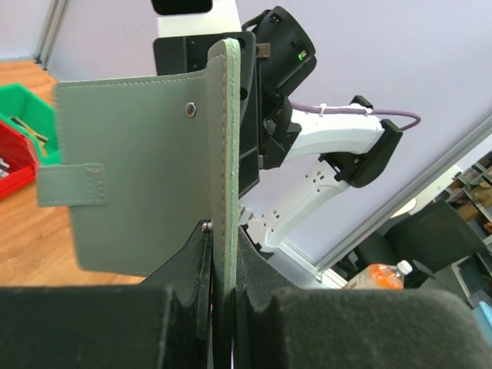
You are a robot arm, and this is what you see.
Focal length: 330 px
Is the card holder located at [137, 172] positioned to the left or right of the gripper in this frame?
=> Left
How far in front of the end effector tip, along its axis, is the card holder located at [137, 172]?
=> 3.1 centimeters
